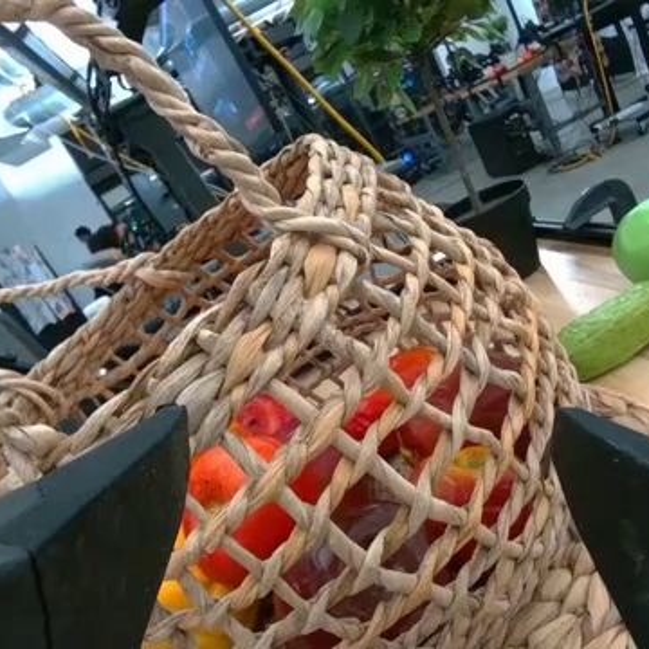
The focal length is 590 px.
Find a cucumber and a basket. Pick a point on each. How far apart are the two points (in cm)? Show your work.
Cucumber: at (637, 316), depth: about 43.9 cm
Basket: at (323, 276), depth: about 19.2 cm
Difference in the image plane: about 23.7 cm
Depth difference = 43.9 - 19.2 = 24.7 cm
Straight-line distance = sqrt(difference in the image plane^2 + depth difference^2) = sqrt(23.7^2 + 24.7^2) = 34.2 cm
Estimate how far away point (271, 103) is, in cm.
108.6
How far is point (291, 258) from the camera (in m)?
0.192
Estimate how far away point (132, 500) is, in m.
0.078
